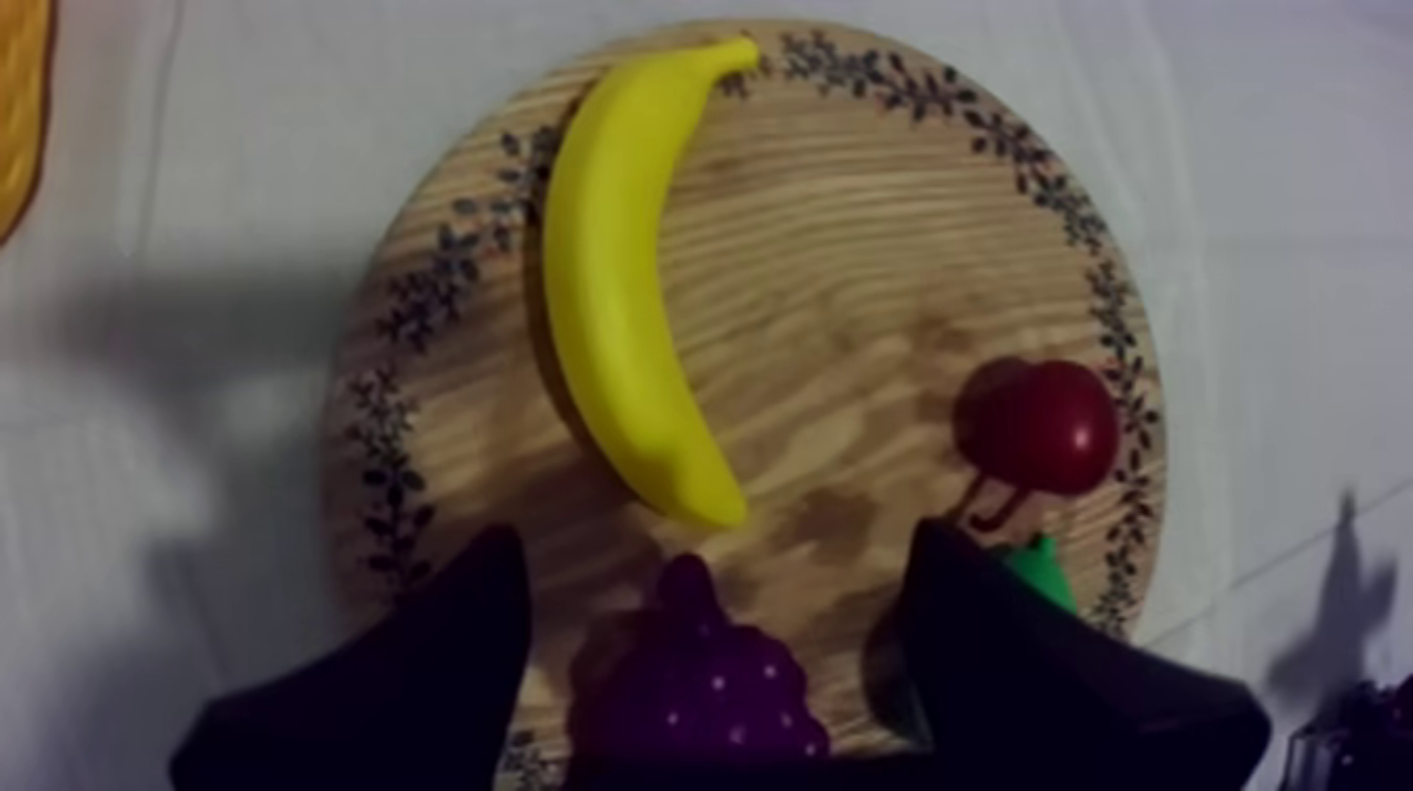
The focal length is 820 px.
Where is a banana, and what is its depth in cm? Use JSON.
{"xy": [640, 114], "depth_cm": 22.4}
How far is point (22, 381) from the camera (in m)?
0.204
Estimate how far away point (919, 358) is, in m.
0.294
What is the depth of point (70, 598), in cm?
20.7
